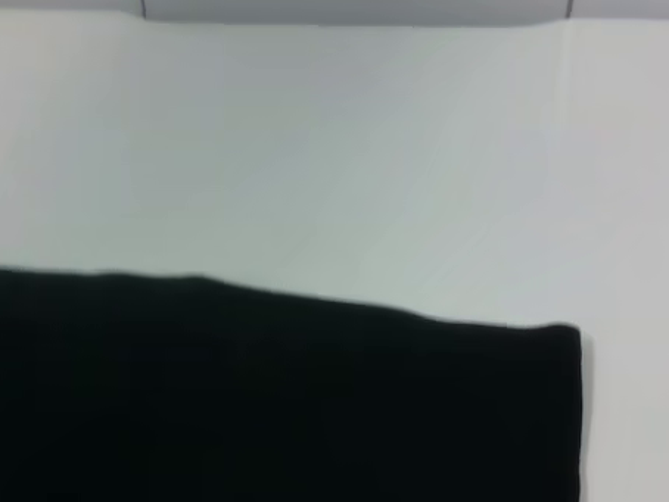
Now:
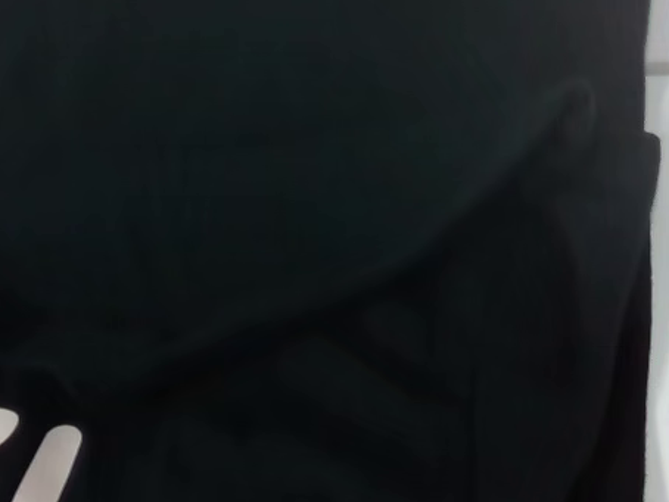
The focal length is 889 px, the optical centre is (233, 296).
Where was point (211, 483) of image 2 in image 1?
out of view
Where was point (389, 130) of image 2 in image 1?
out of view
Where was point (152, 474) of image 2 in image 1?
out of view
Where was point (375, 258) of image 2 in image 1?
out of view
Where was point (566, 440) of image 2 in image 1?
out of view
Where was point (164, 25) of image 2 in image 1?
out of view
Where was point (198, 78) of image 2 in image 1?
out of view
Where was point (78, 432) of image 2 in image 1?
out of view
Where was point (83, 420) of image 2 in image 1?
out of view
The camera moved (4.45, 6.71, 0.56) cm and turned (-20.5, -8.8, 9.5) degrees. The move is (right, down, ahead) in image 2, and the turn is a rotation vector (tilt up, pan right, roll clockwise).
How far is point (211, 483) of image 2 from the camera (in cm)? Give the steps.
Match in image 1: out of view, so can't triangulate
Depth ~ 26.1 cm
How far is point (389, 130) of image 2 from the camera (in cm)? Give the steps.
Match in image 1: out of view, so can't triangulate
Depth ~ 30.8 cm
